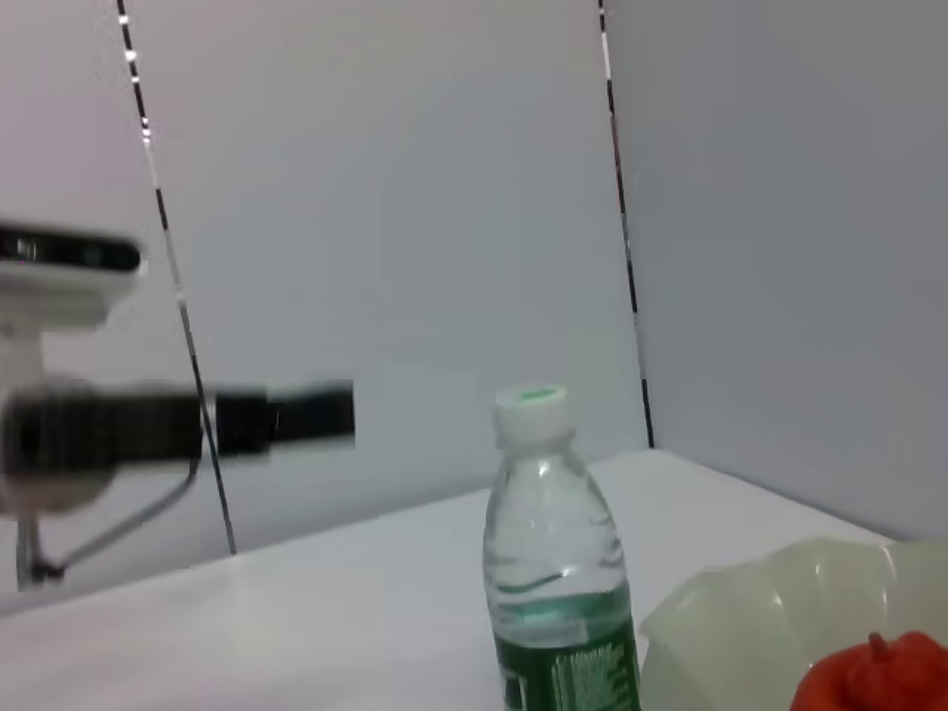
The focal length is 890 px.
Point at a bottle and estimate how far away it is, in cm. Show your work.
Pixel: (556, 594)
Endpoints: (483, 560), (621, 545)
Apparent size = sqrt((621 - 483)^2 + (560 - 545)^2) = 139 px
Actual size: about 5.7 cm
Depth = focal length * actual size / apparent size = 890 * 5.7 / 139 = 36.5 cm
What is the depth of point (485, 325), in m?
0.81
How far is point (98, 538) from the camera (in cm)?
74.3
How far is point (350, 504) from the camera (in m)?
0.80
